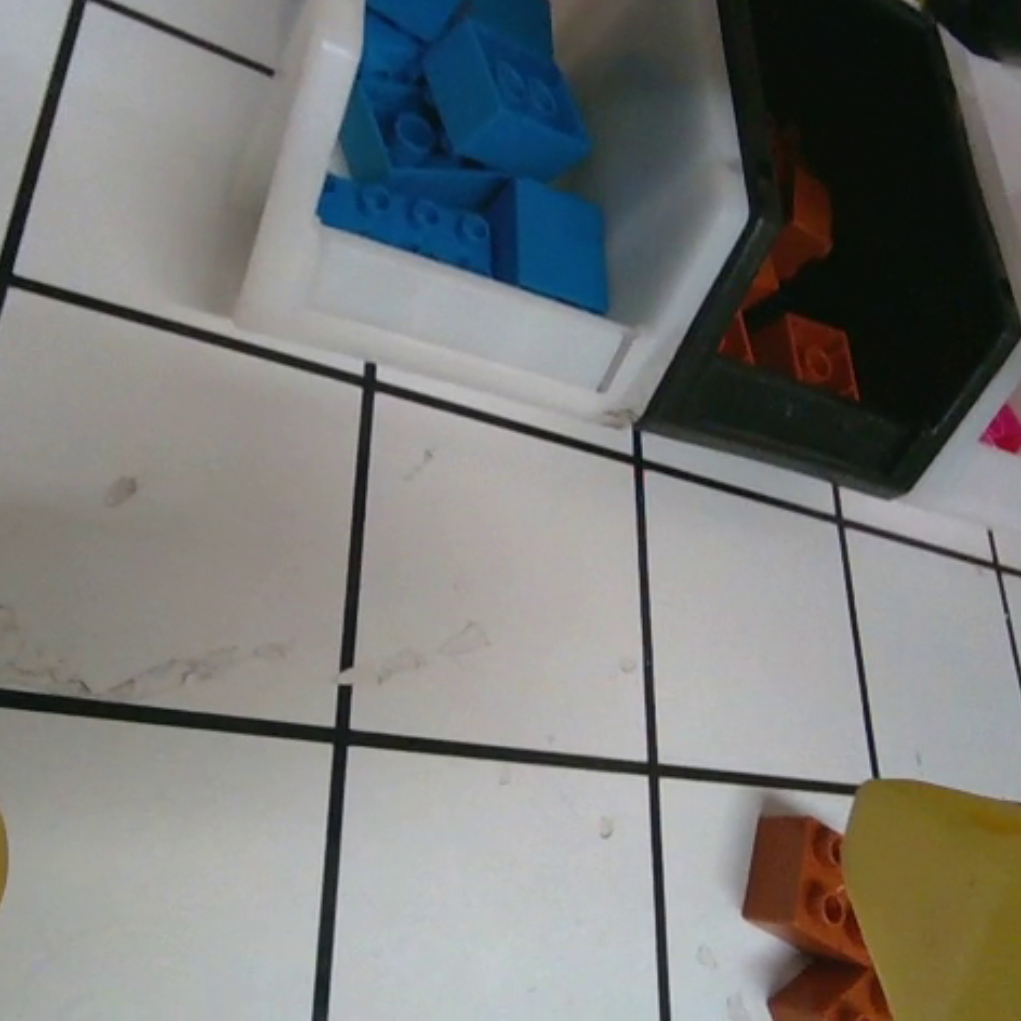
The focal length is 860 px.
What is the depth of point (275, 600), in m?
0.217
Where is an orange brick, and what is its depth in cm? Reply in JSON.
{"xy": [833, 991], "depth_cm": 23.9}
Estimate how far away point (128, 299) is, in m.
0.223
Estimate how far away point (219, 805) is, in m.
0.195
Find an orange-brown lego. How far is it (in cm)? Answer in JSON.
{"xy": [794, 894], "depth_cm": 24.0}
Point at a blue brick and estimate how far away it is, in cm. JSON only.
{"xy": [502, 98], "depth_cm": 24.0}
